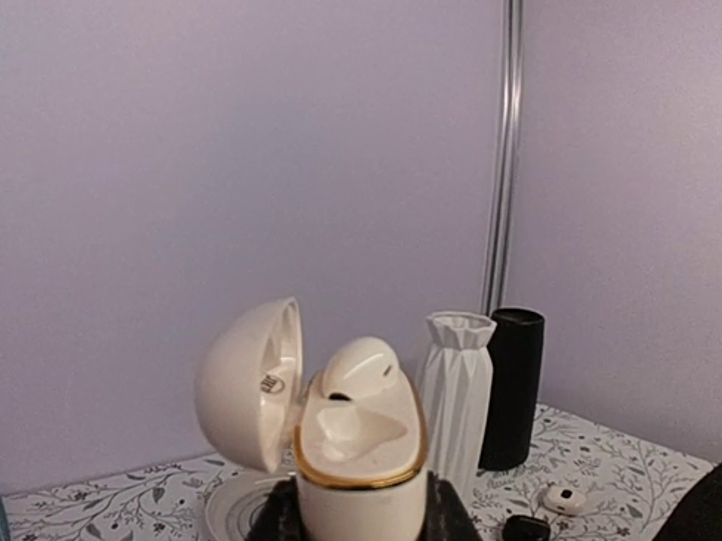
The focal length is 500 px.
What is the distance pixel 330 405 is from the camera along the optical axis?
0.090 meters

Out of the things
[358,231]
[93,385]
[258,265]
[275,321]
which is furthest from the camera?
[358,231]

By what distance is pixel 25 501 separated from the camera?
1.465 feet

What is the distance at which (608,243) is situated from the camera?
0.801 metres

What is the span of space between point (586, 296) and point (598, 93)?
36.2cm

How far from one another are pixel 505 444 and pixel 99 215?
0.569 meters

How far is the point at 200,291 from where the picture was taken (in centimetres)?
58.6

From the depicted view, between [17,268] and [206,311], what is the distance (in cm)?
23.4

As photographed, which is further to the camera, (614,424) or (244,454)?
(614,424)

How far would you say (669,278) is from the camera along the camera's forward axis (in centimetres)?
71.9

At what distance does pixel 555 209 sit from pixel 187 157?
0.649 meters

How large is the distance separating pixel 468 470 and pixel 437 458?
0.141ft

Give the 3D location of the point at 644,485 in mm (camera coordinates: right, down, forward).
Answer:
(389, 301, 580)

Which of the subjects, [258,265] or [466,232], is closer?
[258,265]

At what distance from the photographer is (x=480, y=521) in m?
0.526

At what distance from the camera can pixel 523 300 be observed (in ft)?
3.102

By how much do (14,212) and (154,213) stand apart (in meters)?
0.160

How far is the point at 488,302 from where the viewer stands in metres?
0.981

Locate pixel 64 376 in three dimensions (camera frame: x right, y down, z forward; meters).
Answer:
(-0.329, 0.121, 0.488)

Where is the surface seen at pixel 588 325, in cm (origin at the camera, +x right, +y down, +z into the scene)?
(40.6, 10.2, 84.0)

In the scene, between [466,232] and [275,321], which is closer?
[275,321]

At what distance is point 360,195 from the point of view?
72.5 centimetres

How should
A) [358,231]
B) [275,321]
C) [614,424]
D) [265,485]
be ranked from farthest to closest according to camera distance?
[614,424], [358,231], [265,485], [275,321]
